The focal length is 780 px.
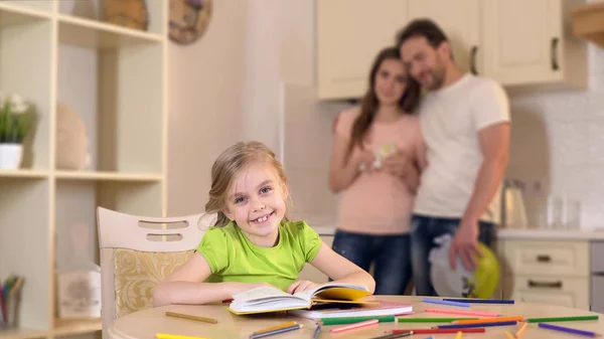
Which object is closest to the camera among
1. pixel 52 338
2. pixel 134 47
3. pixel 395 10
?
pixel 52 338

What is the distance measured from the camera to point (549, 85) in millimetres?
3531

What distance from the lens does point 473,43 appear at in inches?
143

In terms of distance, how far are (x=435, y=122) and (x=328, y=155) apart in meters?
1.04

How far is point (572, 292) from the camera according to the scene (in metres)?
3.13

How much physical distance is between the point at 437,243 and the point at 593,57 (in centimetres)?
122

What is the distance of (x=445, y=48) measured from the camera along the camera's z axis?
130 inches

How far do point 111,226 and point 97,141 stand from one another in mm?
1464

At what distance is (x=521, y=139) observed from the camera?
3795 millimetres

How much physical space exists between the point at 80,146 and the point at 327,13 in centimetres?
169

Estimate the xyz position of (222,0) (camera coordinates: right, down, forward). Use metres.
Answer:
(-0.38, -0.82, 3.81)

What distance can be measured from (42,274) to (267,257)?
1269mm

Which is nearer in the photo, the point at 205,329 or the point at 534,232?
the point at 205,329

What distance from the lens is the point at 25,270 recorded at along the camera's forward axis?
2754mm

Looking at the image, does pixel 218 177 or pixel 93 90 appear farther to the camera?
pixel 93 90

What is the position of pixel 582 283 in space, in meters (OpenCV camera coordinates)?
(1.11, 0.45, 3.11)

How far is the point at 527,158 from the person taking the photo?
12.4 feet

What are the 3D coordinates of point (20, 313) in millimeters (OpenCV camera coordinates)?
(-989, 506, 2752)

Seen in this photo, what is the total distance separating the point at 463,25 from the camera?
366 cm

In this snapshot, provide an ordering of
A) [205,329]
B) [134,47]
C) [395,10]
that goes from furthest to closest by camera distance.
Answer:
1. [395,10]
2. [134,47]
3. [205,329]

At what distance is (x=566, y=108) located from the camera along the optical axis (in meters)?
3.71

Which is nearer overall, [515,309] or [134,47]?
[515,309]

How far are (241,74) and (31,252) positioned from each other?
1538mm
